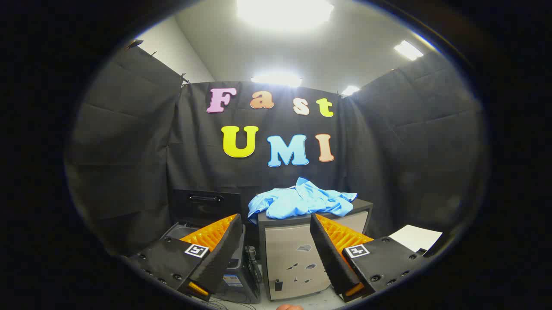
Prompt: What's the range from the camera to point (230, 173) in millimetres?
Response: 1064 mm

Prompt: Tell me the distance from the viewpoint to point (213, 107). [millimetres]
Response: 1068 mm

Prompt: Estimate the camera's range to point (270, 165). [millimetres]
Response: 1123 mm

